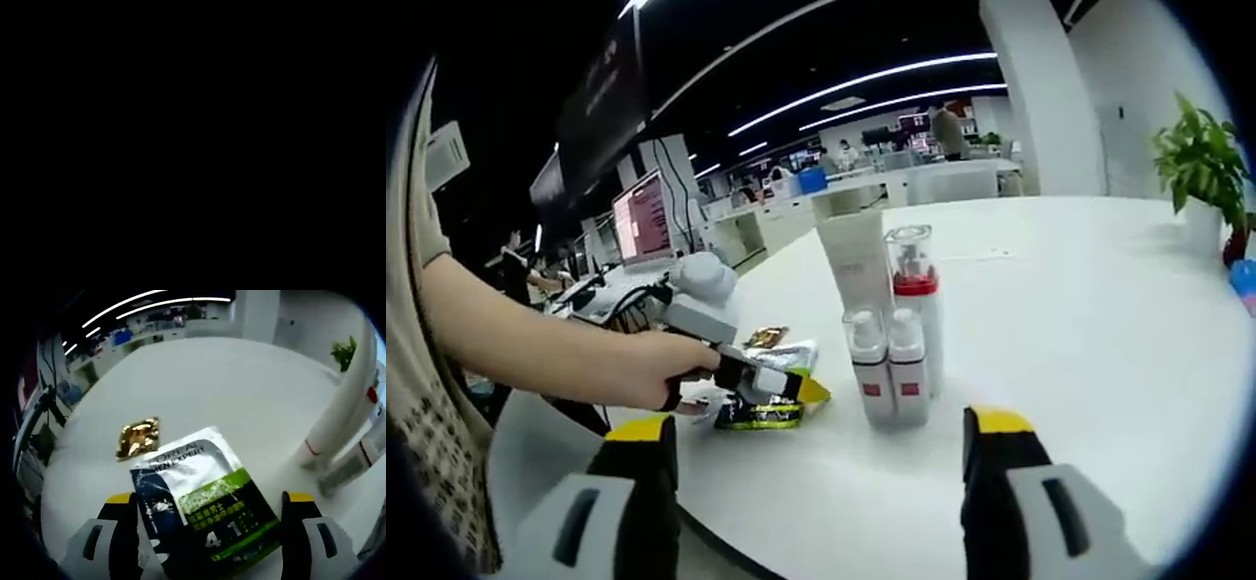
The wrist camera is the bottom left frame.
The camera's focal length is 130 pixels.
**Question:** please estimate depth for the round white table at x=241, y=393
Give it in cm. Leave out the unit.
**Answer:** 22.0

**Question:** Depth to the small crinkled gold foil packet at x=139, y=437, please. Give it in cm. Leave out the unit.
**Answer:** 15.9

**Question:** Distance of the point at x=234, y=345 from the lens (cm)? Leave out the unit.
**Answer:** 51.1

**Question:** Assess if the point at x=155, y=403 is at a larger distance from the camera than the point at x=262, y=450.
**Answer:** yes

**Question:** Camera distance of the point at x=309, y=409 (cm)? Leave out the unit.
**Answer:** 20.1

